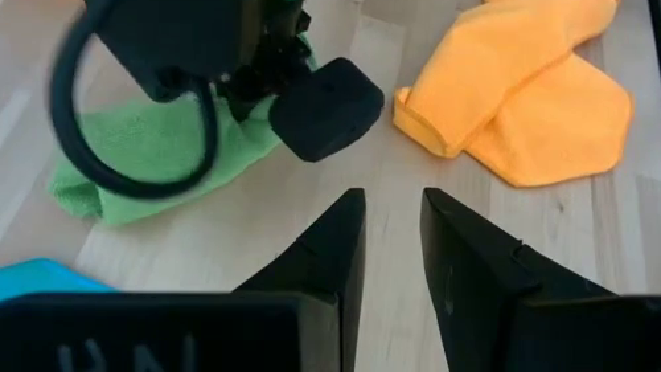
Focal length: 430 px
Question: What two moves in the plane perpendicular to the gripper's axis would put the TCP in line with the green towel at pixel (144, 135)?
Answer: 17 centimetres to the left, then 5 centimetres down.

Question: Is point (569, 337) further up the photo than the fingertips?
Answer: No.

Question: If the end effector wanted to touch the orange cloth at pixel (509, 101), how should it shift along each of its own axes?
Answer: 12 centimetres to the right, then 4 centimetres down, then 26 centimetres forward.

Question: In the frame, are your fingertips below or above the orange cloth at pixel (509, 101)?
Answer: Below.

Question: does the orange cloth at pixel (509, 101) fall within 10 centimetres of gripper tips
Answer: No.

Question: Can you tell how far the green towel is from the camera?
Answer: 32 centimetres.

